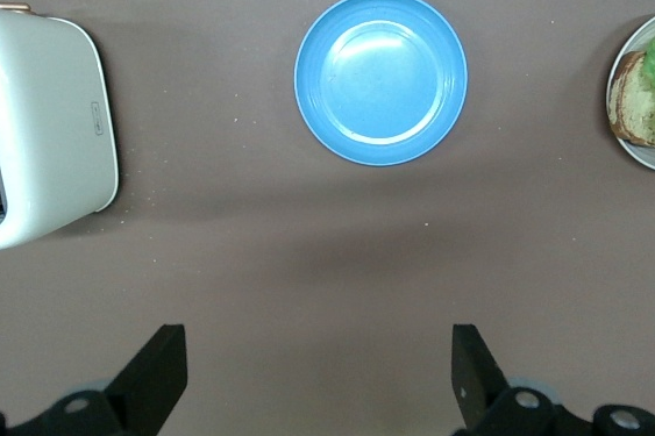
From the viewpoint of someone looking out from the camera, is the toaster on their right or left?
left
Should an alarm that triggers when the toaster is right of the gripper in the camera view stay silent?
yes
